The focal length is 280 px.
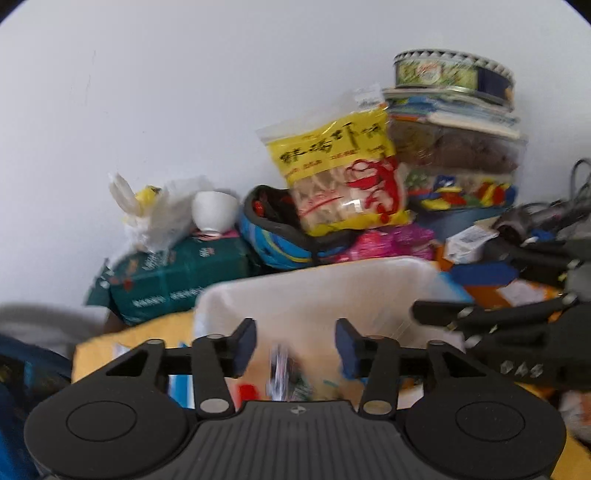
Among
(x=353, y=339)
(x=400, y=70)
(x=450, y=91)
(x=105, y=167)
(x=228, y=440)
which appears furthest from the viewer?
(x=105, y=167)

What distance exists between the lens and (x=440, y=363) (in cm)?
7.8

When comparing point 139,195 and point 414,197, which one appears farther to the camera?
point 414,197

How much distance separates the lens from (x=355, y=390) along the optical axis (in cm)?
30.2

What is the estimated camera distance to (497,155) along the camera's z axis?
17.63 inches

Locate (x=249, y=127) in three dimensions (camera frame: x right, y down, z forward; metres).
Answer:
(-0.097, -0.287, 0.530)

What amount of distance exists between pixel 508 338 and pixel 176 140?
0.609 meters

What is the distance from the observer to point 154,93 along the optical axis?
1.420ft

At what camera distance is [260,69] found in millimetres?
465

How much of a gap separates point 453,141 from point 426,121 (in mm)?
120

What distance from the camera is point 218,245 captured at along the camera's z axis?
1.646 feet

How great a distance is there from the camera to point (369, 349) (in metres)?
0.105

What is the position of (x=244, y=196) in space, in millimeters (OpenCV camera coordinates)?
(-114, -149, 606)

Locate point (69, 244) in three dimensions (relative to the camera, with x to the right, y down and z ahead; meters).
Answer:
(-0.565, -0.044, 0.520)

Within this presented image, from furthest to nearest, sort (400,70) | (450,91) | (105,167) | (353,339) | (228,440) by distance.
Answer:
1. (105,167)
2. (400,70)
3. (450,91)
4. (353,339)
5. (228,440)

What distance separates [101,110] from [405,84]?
2.015ft

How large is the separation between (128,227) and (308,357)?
1.219 ft

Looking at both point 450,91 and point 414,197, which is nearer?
point 450,91

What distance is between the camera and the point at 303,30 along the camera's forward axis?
432mm

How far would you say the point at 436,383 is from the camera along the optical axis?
2.57 inches

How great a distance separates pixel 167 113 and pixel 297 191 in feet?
1.070

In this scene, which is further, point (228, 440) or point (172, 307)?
point (172, 307)

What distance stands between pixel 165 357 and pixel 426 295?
0.988 ft
